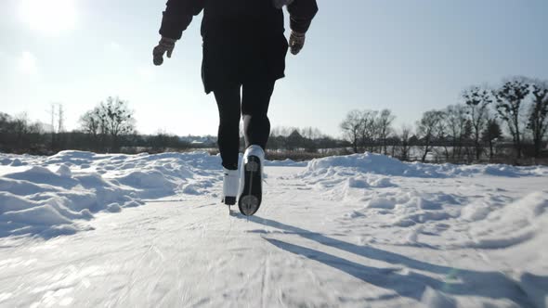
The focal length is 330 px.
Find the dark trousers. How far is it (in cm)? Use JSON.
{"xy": [249, 114], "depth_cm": 179.4}
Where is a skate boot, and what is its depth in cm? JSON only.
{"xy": [251, 180], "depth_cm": 154.3}
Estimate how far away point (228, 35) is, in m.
1.79
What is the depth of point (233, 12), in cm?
177.2
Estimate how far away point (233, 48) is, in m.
1.79
